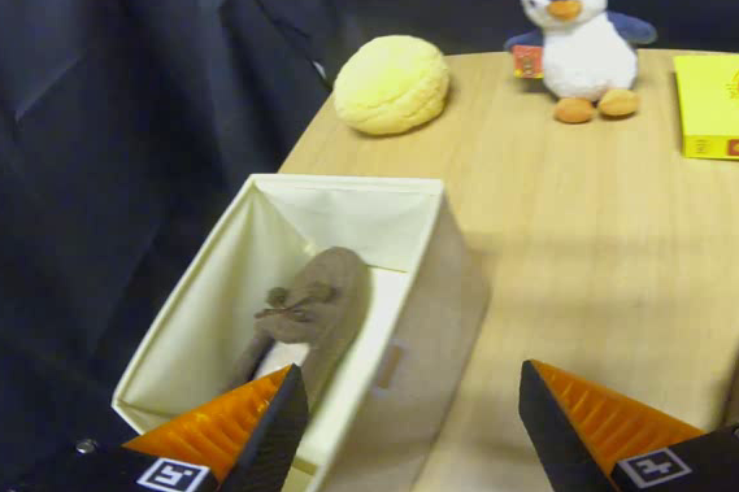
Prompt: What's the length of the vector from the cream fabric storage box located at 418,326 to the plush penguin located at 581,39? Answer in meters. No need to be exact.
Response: about 0.40 meters

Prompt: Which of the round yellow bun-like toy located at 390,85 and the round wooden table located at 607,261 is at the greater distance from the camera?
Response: the round yellow bun-like toy

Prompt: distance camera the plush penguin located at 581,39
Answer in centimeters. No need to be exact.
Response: about 43 centimeters

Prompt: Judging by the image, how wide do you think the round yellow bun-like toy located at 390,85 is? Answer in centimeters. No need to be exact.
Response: about 15 centimeters

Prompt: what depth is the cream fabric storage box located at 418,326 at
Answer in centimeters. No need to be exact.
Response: about 24 centimeters

